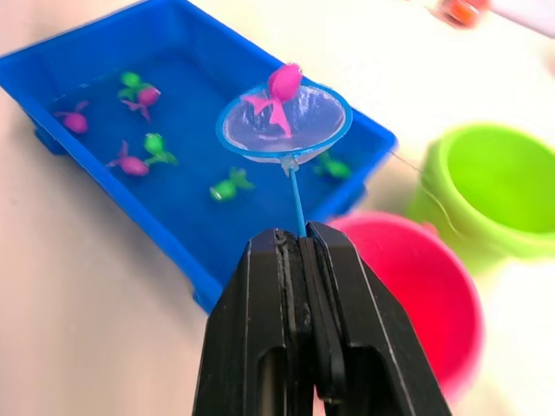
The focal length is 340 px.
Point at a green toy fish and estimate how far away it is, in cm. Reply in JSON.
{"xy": [153, 142], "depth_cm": 30.8}
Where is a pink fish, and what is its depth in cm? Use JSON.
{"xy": [284, 82], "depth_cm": 19.7}
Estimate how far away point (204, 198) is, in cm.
29.8
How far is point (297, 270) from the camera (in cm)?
7.1
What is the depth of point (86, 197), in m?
0.303
